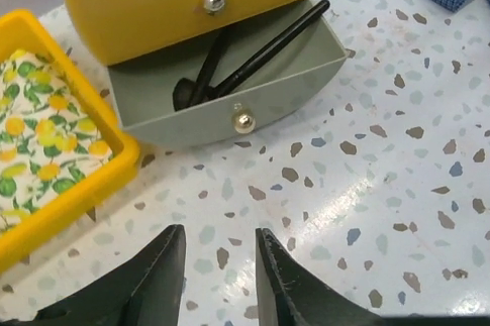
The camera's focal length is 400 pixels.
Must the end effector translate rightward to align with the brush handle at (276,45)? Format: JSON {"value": true}
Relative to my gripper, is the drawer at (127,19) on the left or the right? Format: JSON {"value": "left"}
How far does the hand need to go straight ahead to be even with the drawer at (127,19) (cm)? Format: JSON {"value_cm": 23.0}
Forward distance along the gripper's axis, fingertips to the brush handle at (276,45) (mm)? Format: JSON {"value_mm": 267}
